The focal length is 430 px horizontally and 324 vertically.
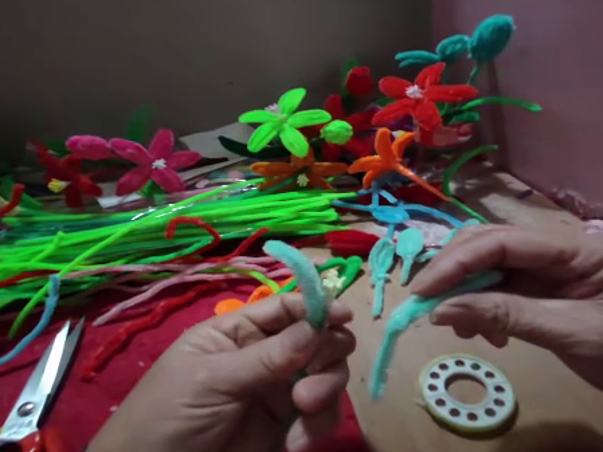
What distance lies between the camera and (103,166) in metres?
0.493

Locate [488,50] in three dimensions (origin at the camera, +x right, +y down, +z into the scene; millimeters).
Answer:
(160, -198, 333)

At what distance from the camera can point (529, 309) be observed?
0.155 meters

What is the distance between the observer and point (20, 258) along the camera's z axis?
1.202 ft

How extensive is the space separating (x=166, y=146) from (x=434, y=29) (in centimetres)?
35.5

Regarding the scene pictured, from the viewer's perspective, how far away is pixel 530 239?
15.5 cm

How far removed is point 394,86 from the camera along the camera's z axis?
0.370 meters

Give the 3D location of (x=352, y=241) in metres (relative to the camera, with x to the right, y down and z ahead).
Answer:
(0.045, 0.017, 0.373)

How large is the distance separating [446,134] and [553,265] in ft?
0.940

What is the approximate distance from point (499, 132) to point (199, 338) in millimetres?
406

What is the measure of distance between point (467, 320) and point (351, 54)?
49.2cm

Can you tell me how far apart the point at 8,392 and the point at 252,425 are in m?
0.233

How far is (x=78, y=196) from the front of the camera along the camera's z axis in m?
0.437

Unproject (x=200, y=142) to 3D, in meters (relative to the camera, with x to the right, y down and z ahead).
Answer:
(-0.125, -0.140, 0.527)

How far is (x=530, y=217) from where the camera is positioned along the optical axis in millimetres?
394

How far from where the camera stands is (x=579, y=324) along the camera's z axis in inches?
5.80

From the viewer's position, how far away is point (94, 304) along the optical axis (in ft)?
1.267
